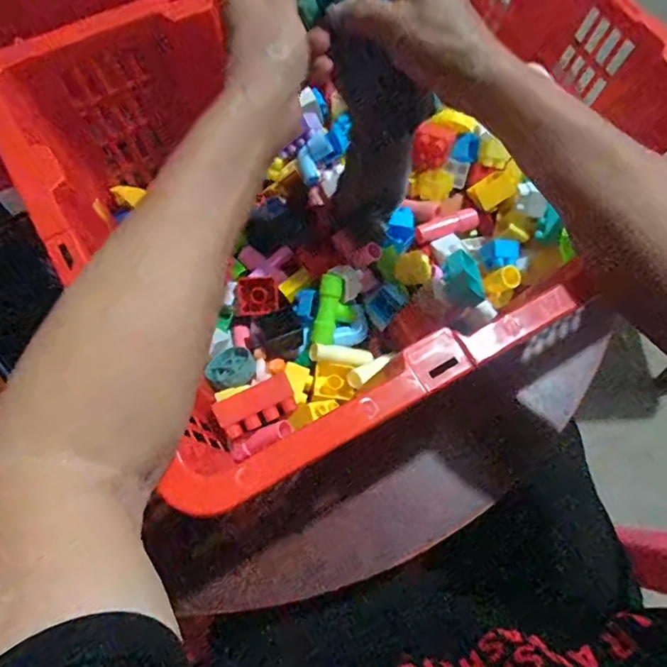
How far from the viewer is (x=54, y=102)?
390 millimetres

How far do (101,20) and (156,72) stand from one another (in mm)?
50

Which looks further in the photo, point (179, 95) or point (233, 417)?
point (179, 95)

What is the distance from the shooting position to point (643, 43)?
15.75 inches

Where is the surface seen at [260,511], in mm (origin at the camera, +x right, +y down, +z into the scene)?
(-56, 135, 389)

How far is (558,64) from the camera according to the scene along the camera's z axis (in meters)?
0.47

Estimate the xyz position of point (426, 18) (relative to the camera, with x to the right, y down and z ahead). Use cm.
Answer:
(5.3, -17.9, 29.2)

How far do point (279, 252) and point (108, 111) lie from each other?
178mm

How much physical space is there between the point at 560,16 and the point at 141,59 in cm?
36.2

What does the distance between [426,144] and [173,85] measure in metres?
0.22

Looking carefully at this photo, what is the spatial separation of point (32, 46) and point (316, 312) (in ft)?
0.92

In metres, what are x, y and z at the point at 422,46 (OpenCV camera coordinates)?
(0.052, -0.168, 0.299)

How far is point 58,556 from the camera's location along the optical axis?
17.3 cm

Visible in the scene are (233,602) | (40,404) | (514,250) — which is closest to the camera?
(40,404)

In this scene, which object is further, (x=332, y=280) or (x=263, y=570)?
(x=332, y=280)

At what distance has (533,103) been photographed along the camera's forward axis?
0.29 metres

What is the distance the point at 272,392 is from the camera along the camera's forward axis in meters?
0.37

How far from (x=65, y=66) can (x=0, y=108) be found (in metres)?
0.07

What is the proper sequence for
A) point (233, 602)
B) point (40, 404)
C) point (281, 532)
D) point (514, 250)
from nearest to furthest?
point (40, 404) < point (233, 602) < point (281, 532) < point (514, 250)

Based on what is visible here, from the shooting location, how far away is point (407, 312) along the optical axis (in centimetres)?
42.8

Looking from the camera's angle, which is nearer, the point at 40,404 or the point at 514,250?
the point at 40,404

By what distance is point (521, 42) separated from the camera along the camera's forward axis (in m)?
0.50

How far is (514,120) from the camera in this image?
0.30 meters
